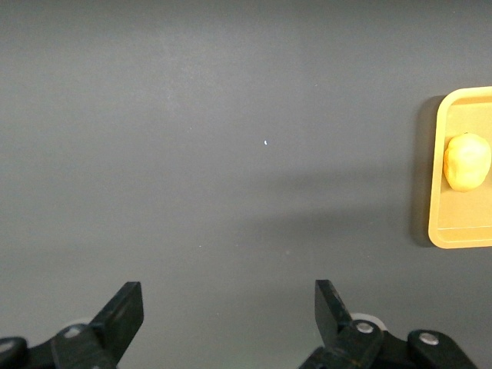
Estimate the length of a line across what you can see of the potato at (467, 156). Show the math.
Actual span ≈ 9.1 cm
Opposite edges: (467, 132), (467, 191)
Span in pixels = 191 - 132 = 59 px
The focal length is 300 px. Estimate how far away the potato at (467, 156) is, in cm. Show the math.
Depth = focal length × actual span / span in pixels = 300 × 9.1 / 59 = 46.3 cm
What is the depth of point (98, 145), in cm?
50.3
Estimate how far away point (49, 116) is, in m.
0.493
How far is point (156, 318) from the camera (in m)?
0.583
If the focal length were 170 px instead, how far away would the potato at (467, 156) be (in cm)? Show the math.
Depth = focal length × actual span / span in pixels = 170 × 9.1 / 59 = 26.2 cm
